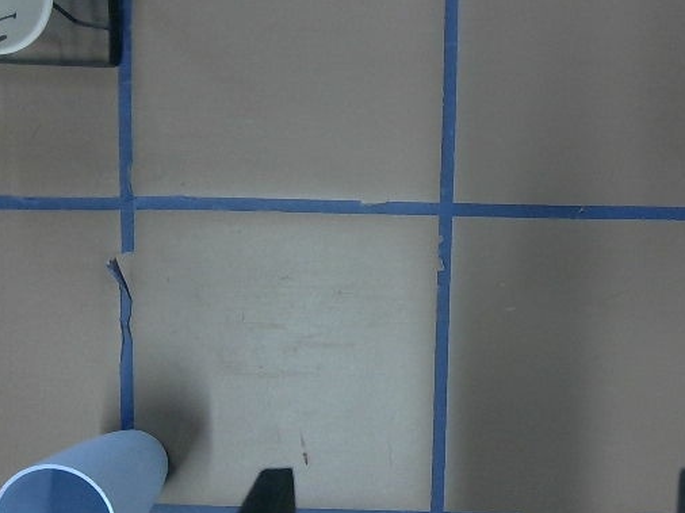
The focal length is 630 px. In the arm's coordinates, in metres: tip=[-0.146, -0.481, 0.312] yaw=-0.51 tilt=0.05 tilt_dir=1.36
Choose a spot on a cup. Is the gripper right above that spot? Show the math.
Cup: pixel (85, 504)
Where the gripper would land: (455, 310)
Gap right in the picture: about -0.266 m
Gap up in the picture: about -0.134 m
Picture right, in the arm's axes = (cos(yaw), sin(yaw)) = (cos(-0.51), sin(-0.51)) = (0.873, -0.488)
Picture up, in the arm's axes = (-sin(yaw), cos(yaw)) = (0.488, 0.873)
Move = gap right * picture right + gap up * picture up = -0.266 * (0.873, -0.488) + (-0.134) * (0.488, 0.873) = (-0.298, 0.013) m
Target = tip + move = (-0.146, -0.481) + (-0.298, 0.013) = (-0.444, -0.468) m
Distance to move = sqrt((-0.298)^2 + 0.013^2) = 0.298 m
Lined up (within 0.02 m)? 0.298 >= 0.02, so no
